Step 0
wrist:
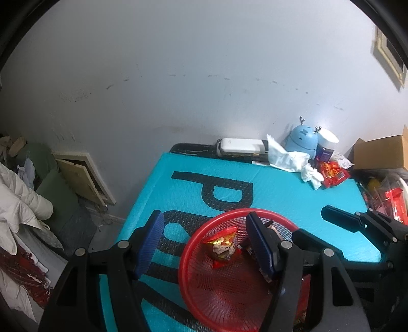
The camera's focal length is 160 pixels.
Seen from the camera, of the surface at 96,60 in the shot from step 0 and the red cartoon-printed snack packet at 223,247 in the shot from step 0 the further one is the surface at 96,60 in the shot from step 0.
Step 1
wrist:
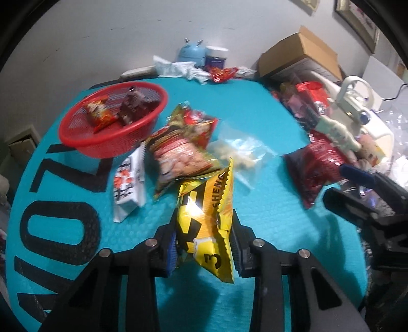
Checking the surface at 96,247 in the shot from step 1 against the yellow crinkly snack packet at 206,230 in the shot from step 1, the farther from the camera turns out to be the surface at 96,247 in the shot from step 1.
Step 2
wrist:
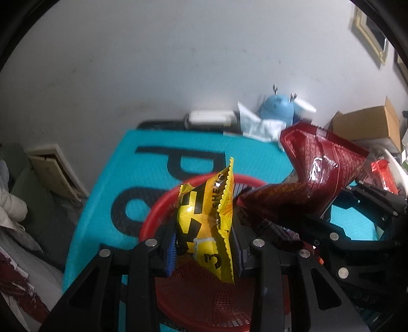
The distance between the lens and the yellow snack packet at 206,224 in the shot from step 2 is 8.3cm.
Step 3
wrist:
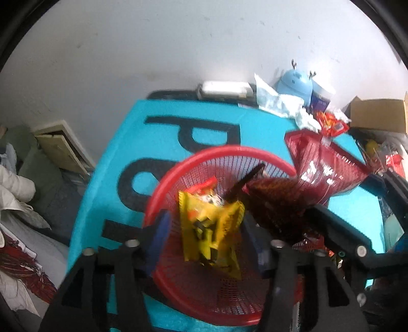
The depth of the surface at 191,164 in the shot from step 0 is 36.3cm.
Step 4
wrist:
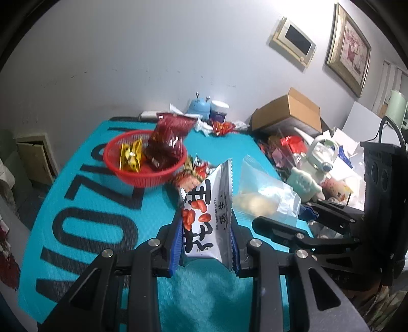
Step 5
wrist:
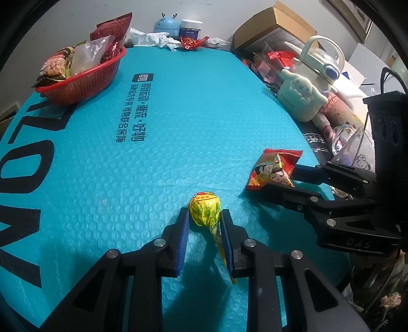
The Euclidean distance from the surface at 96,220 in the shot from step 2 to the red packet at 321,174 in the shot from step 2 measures 25.9cm.
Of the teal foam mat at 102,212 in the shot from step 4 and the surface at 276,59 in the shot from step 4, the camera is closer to the teal foam mat at 102,212 in the shot from step 4.
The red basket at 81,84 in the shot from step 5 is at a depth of 13.9cm.
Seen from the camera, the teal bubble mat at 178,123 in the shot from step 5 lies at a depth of 18.4cm.
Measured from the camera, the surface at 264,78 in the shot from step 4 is 55.2cm away.
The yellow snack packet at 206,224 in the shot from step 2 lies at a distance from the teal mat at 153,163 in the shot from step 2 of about 20.9cm.
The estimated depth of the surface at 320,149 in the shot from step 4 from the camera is 32.5cm.
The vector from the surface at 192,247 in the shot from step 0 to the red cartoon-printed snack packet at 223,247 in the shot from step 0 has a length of 4.0cm.
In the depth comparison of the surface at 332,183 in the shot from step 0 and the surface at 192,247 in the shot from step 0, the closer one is the surface at 192,247 in the shot from step 0.
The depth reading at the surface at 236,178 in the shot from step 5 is 15.9cm.
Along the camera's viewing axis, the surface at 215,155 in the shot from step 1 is 20.2cm out.
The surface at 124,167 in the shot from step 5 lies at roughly 14.0cm from the camera.
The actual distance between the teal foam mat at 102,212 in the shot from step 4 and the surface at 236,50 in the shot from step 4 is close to 66.8cm.
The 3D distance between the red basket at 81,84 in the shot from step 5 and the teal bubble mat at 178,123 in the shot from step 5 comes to 15.4cm.
